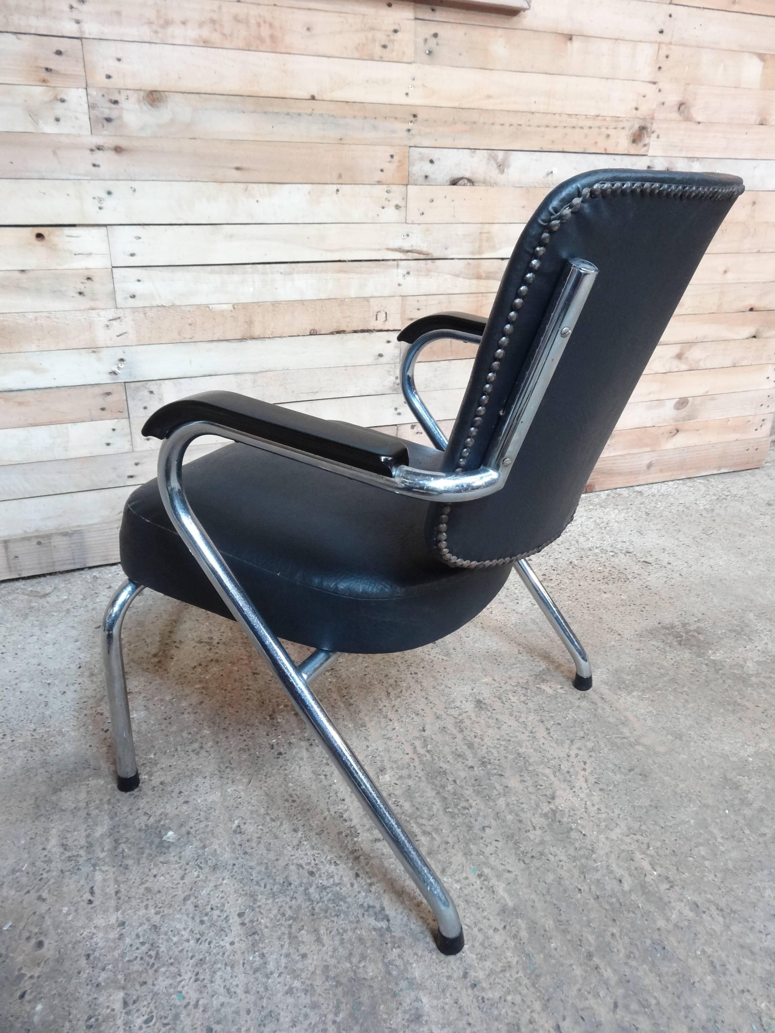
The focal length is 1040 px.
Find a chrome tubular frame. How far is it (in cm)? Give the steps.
Location: (324, 657)
Edge pixels: (133, 786), (572, 259)
Apparent size = sqrt((572 - 133)**2 + (786 - 259)**2) = 686 px
Physical size ~ 79.5 cm
Distance = focal length * physical size / apparent size = 1040 * 79.5 / 686 = 120.5 cm
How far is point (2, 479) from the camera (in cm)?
195.0
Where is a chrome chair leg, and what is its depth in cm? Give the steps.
Location: (300, 689)
Edge pixels: (159, 453), (461, 949)
Apparent size = sqrt((461 - 159)**2 + (949 - 453)**2) = 581 px
Physical size ~ 68.5 cm
Distance = focal length * physical size / apparent size = 1040 * 68.5 / 581 = 122.6 cm
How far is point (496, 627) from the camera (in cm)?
195.6
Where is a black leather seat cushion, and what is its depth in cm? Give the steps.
Location: (307, 553)
Edge pixels: (127, 506), (490, 599)
Apparent size = sqrt((490 - 127)**2 + (599 - 506)**2) = 375 px
Physical size ~ 45.1 cm
Distance = focal length * physical size / apparent size = 1040 * 45.1 / 375 = 125.1 cm
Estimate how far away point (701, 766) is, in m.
1.599
